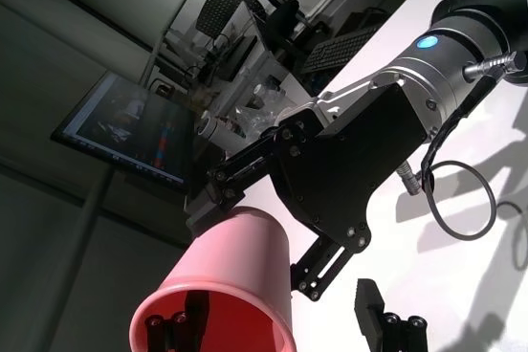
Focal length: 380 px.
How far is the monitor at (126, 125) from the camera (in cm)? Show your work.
Actual size ≈ 36.5 cm
Opposite edges: (78, 104), (191, 153)
Size in the image = √((191 - 78)² + (153 - 104)²) = 123 px
Distance from the camera = focal length · actual size / size in the image = 380 · 36.5 / 123 = 112.8 cm
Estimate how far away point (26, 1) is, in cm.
239.3
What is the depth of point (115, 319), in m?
1.069
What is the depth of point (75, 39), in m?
2.492
